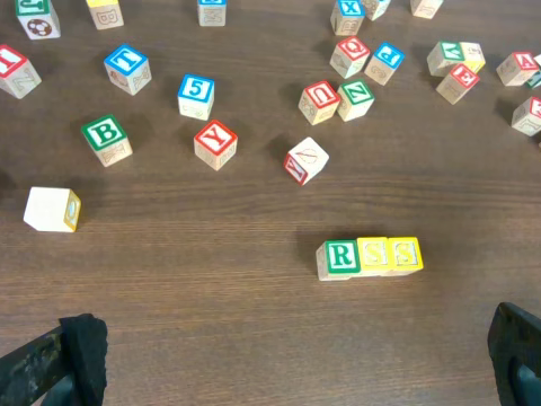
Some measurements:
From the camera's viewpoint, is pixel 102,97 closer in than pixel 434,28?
Yes
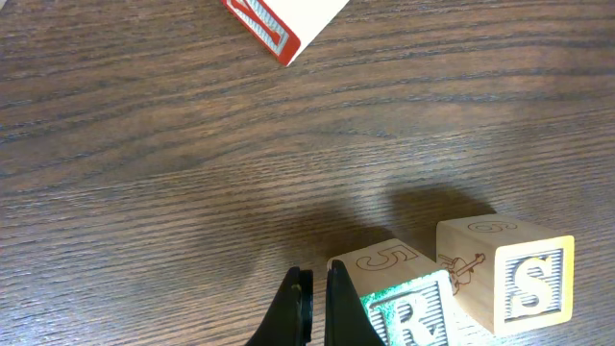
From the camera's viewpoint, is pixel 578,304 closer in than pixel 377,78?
No
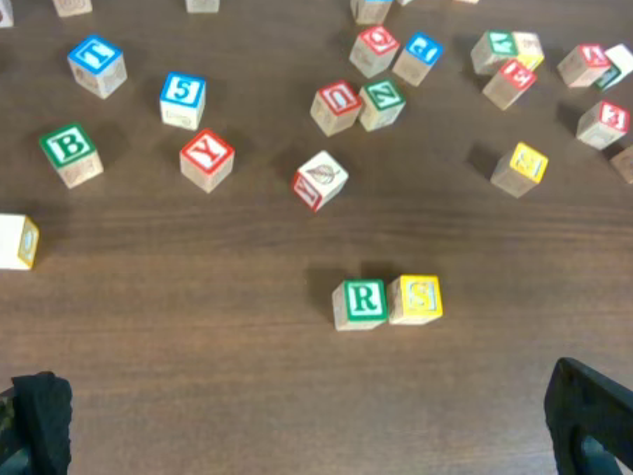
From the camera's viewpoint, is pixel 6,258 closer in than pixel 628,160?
Yes
